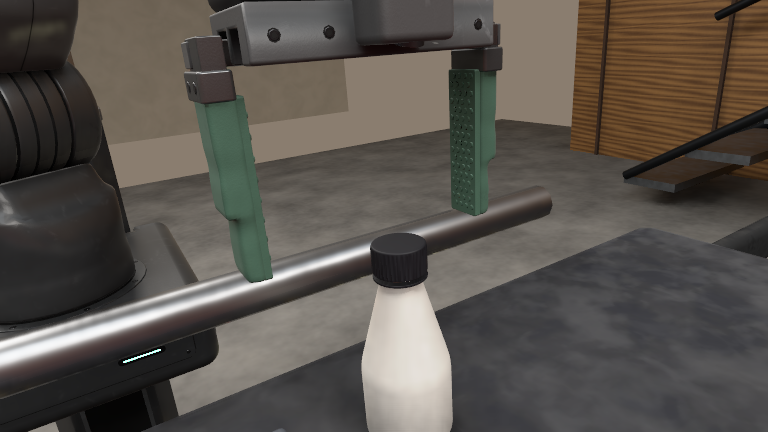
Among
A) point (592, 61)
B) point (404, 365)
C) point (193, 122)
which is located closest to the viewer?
point (404, 365)

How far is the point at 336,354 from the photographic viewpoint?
365 mm

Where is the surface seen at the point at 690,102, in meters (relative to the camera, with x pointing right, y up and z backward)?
(2.331, 0.863, -3.616)

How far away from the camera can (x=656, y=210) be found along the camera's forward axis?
2.922 meters

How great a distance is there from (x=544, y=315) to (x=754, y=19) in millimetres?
3879

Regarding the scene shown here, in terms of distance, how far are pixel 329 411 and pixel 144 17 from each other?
26.355 feet

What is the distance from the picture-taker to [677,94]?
3.682 metres

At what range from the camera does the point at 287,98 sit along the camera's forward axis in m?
8.314

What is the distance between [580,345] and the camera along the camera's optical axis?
35.2cm

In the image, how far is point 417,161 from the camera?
462.9 centimetres

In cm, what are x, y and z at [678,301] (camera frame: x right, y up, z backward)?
(24.7, -7.2, -39.9)

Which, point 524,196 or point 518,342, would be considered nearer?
point 518,342

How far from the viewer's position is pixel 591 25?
13.626ft

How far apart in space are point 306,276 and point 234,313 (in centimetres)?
5.9

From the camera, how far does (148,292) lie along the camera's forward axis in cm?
48.6

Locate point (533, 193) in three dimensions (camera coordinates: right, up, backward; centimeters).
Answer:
(15.5, 2.3, -49.4)

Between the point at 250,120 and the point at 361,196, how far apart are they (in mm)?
5115

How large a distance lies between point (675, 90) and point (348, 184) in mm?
2675

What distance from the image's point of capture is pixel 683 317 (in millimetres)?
377

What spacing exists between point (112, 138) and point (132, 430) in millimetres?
7448

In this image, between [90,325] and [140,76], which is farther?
[140,76]

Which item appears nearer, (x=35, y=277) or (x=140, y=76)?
(x=35, y=277)

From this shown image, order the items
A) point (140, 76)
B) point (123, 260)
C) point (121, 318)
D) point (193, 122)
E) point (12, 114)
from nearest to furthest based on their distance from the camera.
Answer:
point (121, 318)
point (12, 114)
point (123, 260)
point (140, 76)
point (193, 122)
